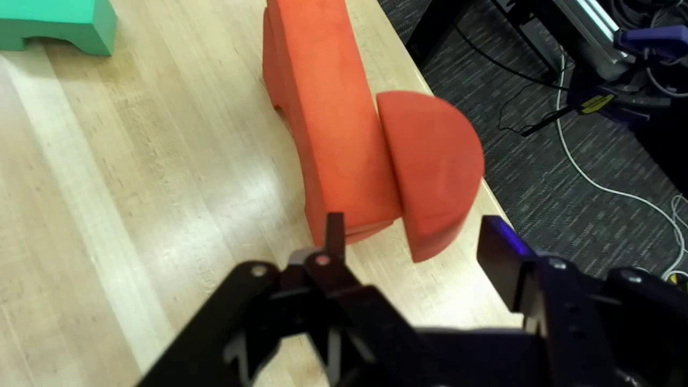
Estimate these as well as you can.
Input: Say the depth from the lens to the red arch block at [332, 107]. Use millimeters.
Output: Around 197 mm.
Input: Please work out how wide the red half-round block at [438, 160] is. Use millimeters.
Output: Around 43 mm across.
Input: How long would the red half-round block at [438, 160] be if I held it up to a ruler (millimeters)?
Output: About 75 mm.
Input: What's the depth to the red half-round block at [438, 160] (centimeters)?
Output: Close to 18.4 cm.
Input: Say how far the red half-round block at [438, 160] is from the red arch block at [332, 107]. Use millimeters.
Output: Somewhere around 58 mm.
